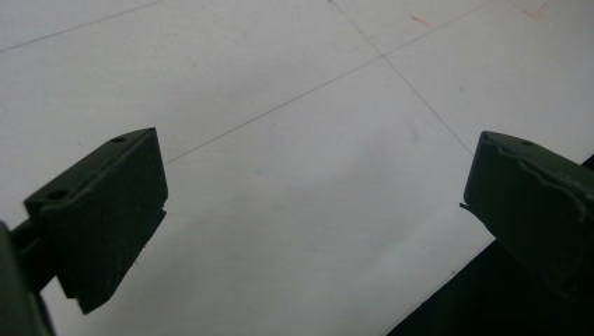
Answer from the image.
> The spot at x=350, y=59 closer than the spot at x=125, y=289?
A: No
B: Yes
A
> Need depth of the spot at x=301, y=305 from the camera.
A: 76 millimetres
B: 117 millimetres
B
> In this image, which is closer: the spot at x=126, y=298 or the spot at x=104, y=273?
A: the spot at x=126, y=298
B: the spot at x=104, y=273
B
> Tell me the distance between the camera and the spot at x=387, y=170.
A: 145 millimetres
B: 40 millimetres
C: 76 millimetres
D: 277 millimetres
A
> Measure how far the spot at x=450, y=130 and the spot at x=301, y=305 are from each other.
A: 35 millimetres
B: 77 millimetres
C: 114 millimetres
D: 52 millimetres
C
